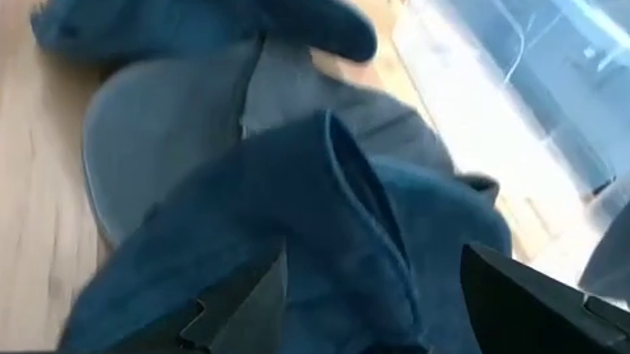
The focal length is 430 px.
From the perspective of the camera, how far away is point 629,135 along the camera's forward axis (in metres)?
0.234

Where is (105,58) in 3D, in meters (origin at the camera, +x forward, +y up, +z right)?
(0.248, 0.067, -0.118)

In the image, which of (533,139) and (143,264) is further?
(533,139)

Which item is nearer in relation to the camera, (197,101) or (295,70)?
(197,101)

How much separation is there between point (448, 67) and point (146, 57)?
0.312m

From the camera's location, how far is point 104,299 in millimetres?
160

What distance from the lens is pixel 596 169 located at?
1.281ft

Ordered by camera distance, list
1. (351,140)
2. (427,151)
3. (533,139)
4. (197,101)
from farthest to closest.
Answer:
(533,139) > (427,151) > (197,101) > (351,140)

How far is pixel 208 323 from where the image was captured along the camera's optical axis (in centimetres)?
6.5

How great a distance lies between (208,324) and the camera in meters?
0.065

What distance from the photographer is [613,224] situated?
9.20 inches

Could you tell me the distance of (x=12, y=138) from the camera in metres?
0.231

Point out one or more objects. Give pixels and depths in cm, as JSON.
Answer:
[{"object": "upturned blue hat crown", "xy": [334, 239], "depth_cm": 15.1}]

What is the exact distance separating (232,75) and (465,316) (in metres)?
0.197

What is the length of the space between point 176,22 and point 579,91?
233mm

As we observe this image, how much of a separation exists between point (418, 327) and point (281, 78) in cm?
19.1

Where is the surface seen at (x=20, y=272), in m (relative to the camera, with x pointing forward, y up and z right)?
(0.190, -0.041, -0.128)

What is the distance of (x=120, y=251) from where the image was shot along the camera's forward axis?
16.7 centimetres
